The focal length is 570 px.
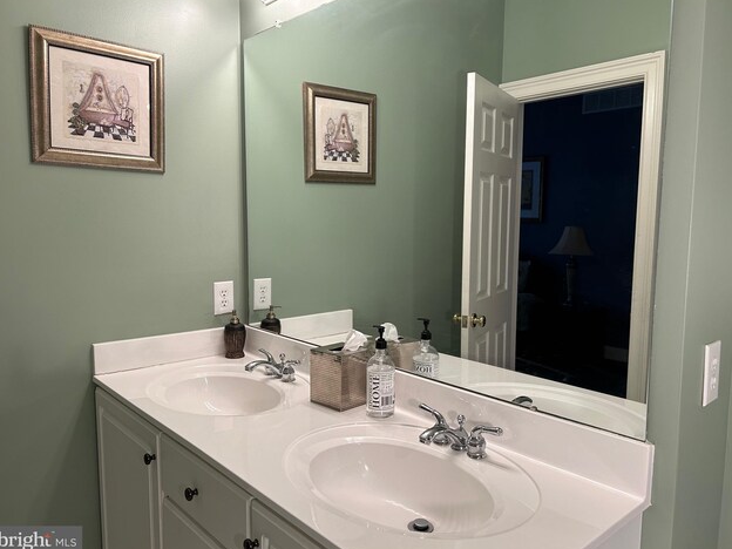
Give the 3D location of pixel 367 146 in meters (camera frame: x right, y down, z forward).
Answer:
(0.01, -0.40, 1.76)

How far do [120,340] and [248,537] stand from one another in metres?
0.97

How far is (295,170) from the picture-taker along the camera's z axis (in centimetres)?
200

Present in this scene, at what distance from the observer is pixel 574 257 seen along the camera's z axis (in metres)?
1.17

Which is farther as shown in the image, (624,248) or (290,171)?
(290,171)

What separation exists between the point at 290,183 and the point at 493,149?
867 mm

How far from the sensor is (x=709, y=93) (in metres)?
1.01

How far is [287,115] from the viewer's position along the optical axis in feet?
6.51

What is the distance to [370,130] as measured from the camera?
1732mm

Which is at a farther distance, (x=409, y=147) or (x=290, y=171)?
(x=290, y=171)

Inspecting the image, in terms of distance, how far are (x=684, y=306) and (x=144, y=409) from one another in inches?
51.4

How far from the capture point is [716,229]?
1.07 m

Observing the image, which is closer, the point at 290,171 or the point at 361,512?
the point at 361,512

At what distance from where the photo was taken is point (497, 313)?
1.38 m

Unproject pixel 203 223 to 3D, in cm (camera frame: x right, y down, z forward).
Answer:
(-57, -18, 200)

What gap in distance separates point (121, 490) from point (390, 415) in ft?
2.92

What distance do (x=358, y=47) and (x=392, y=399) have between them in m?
1.07

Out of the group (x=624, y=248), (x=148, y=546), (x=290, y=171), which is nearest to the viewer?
(x=624, y=248)

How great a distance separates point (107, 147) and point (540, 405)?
1458 mm

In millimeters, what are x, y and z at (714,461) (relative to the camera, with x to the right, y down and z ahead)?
(717, 384, 1174)

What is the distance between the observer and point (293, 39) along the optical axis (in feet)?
6.41

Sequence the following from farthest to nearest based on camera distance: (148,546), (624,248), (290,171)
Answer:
1. (290,171)
2. (148,546)
3. (624,248)

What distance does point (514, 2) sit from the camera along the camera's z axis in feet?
4.26
